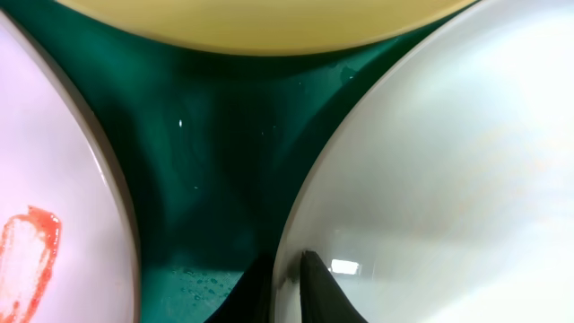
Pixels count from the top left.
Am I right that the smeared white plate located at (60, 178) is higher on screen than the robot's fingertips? Yes.
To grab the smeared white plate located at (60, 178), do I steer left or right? The smeared white plate located at (60, 178)? left.
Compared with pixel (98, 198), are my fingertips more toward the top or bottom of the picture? The fingertips are nearer the bottom of the picture than pixel (98, 198).
